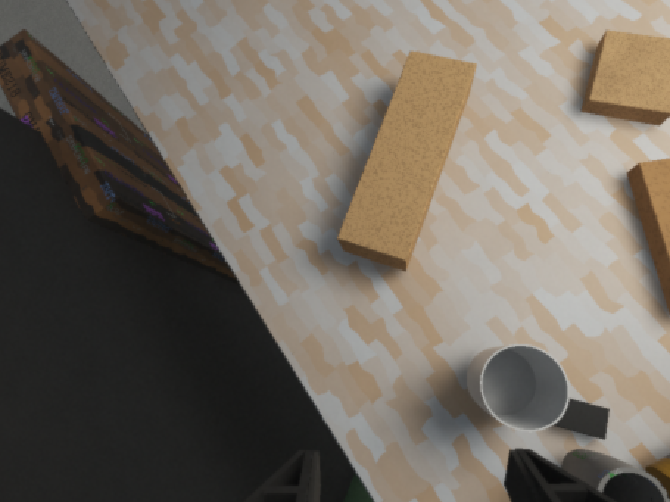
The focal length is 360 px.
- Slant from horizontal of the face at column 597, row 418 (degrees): 0°
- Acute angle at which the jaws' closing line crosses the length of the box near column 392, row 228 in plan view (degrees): 69°
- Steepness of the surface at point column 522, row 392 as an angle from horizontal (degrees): 0°
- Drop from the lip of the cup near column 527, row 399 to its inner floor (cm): 7cm
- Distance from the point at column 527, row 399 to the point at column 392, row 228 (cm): 21cm
